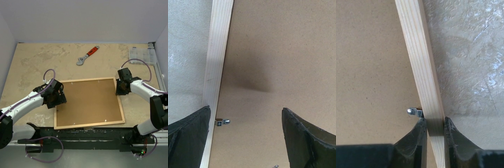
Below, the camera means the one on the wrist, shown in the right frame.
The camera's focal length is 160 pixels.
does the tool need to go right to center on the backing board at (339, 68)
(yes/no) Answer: no
